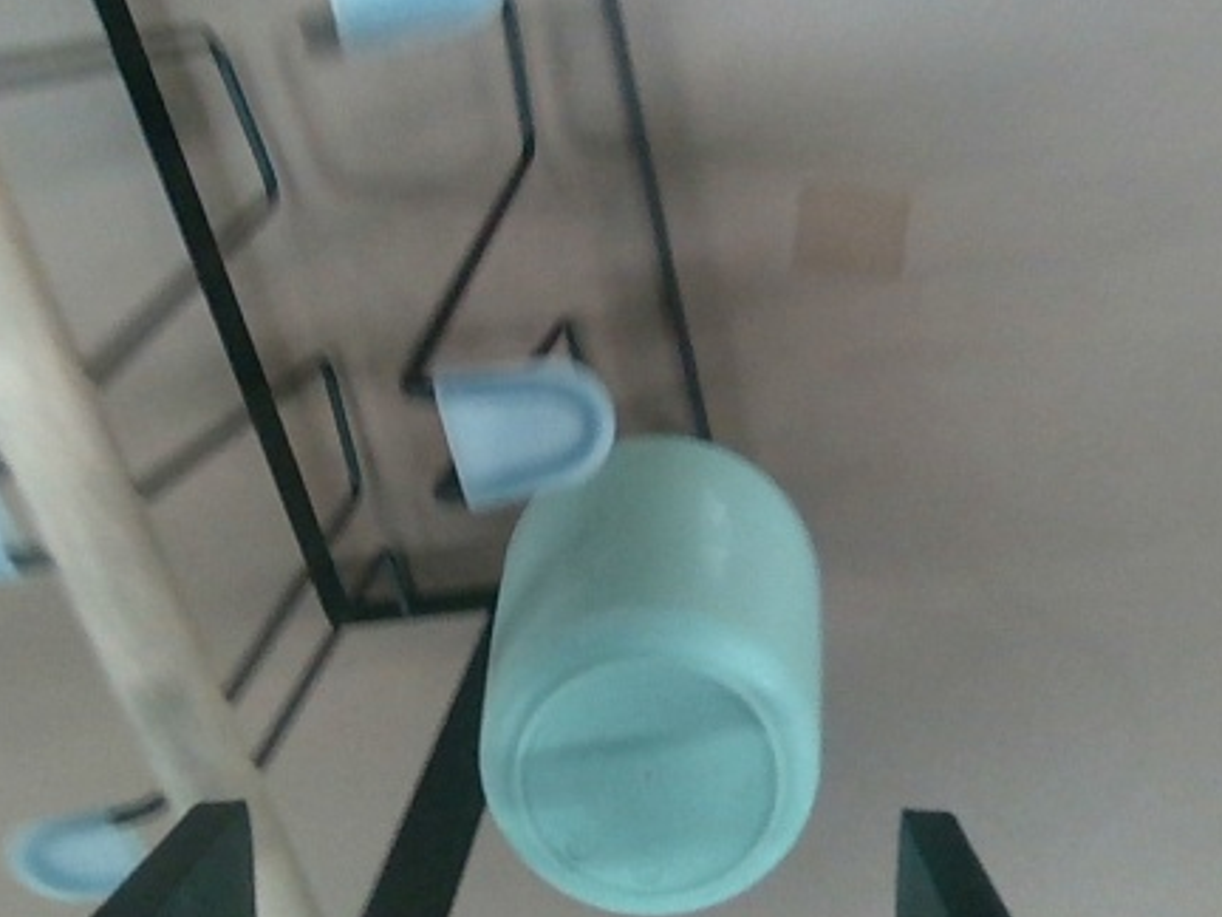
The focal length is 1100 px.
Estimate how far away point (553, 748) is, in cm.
19.6
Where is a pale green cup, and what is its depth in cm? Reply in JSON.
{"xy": [654, 677], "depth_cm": 19.0}
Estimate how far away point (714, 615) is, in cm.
19.3
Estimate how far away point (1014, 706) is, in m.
0.352
